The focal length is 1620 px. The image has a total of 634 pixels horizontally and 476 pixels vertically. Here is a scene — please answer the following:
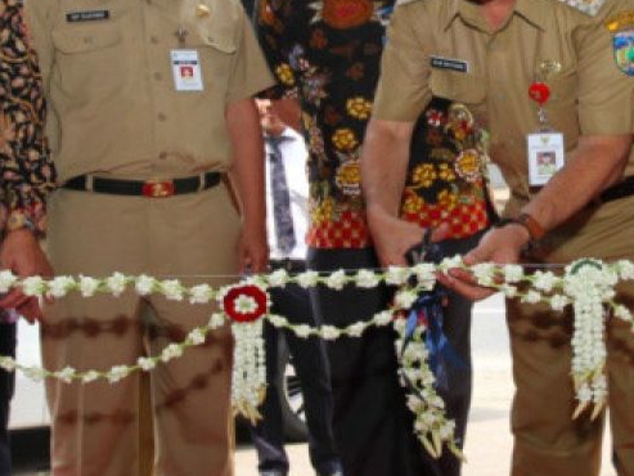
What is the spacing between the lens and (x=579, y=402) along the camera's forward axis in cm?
298

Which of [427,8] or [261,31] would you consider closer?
[427,8]

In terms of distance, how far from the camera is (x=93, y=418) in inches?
142

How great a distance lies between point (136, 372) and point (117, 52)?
2.40 feet

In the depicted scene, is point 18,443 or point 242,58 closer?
point 242,58

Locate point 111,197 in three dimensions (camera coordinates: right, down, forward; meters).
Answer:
(-0.45, -0.09, 3.62)

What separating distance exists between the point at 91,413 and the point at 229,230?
50 cm

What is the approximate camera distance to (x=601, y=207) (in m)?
3.11

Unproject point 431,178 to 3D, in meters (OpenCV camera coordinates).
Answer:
(0.27, -0.14, 3.77)

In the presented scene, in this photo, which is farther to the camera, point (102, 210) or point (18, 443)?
point (18, 443)

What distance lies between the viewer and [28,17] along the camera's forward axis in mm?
3688

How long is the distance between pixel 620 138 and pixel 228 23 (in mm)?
1193

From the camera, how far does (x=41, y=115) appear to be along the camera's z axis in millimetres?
3445

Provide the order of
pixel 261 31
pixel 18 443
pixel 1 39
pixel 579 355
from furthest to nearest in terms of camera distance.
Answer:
pixel 18 443 → pixel 261 31 → pixel 1 39 → pixel 579 355

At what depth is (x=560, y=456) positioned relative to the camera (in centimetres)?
318

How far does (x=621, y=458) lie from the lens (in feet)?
10.0

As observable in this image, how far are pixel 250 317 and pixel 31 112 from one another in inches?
29.1

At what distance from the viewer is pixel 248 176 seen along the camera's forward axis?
149 inches

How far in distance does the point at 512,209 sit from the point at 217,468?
3.11ft

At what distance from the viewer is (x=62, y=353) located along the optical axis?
363 cm

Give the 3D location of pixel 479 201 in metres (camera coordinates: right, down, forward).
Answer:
(0.38, -0.09, 3.84)

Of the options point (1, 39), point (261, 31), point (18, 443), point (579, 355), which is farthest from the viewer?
point (18, 443)

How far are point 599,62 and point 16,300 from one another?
1.25 m
